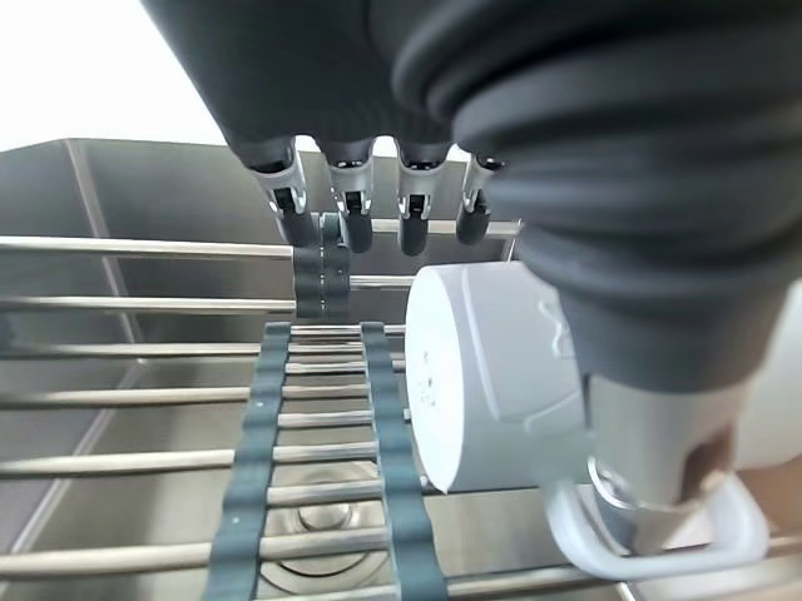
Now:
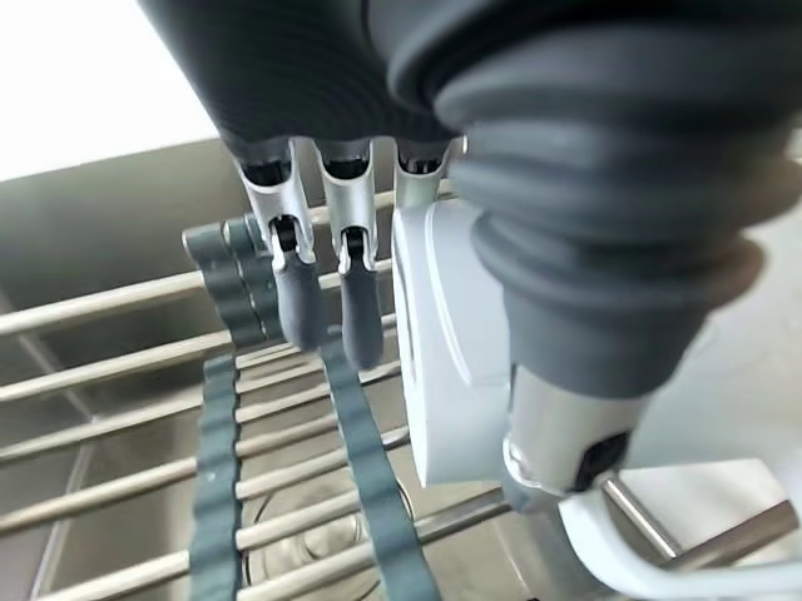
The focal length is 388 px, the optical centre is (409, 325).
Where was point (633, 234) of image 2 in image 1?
on the gripper
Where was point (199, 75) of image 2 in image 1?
on the gripper
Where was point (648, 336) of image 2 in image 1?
on the gripper
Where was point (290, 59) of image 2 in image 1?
on the gripper
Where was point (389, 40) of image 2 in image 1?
on the gripper
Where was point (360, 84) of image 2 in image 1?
on the gripper
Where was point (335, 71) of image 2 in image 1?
on the gripper
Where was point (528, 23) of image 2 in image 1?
on the gripper
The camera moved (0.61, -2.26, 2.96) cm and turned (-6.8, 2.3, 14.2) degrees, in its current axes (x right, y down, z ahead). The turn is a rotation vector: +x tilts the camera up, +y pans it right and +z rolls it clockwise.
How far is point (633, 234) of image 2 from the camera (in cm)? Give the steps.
Same point in image 1: it moves with the camera, so can't triangulate
Depth by eye ≈ 4.5 cm
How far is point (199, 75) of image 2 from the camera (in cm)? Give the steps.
Same point in image 1: it moves with the camera, so can't triangulate
Depth by eye ≈ 6.4 cm
